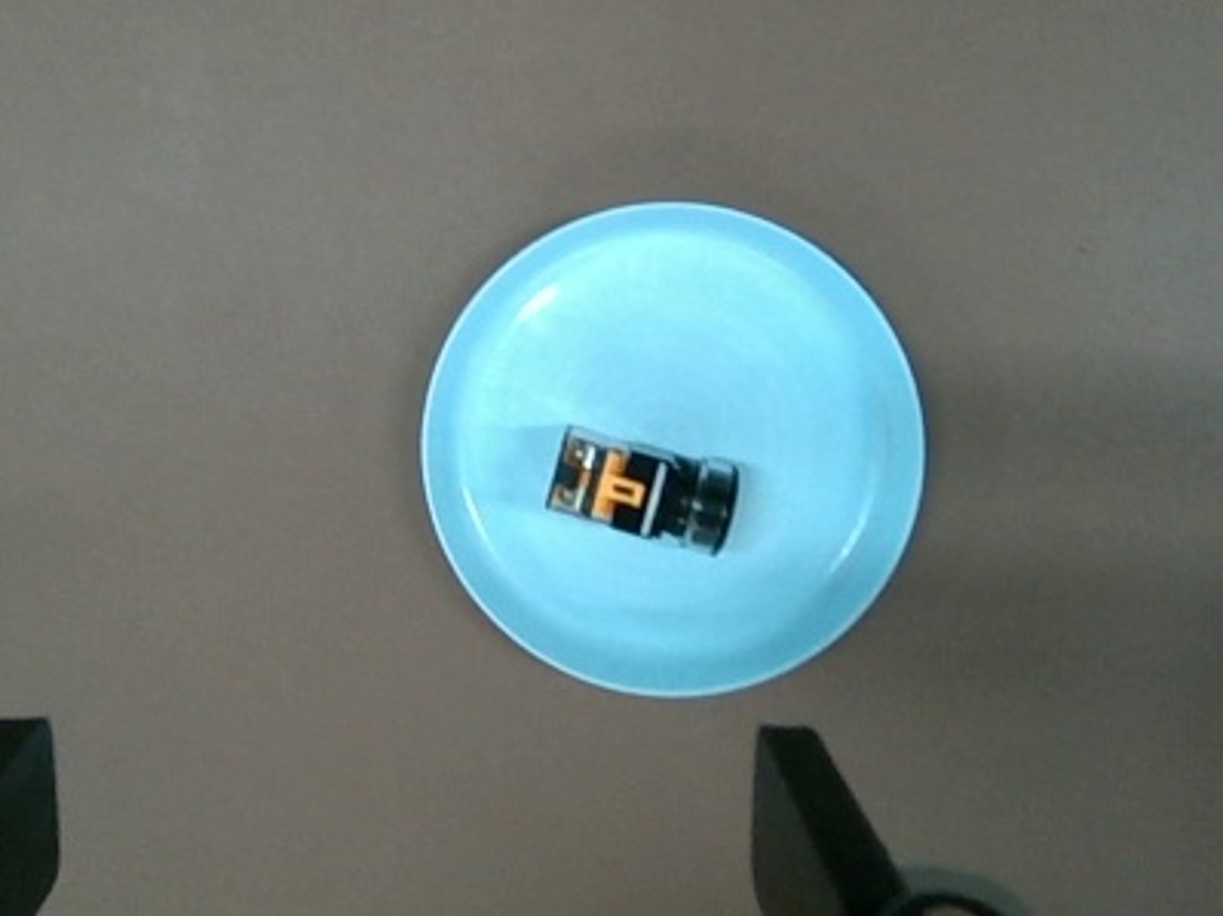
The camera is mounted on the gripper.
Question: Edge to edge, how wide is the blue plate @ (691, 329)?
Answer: Around 7.4 in.

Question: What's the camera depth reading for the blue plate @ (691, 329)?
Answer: Around 18.0 in.

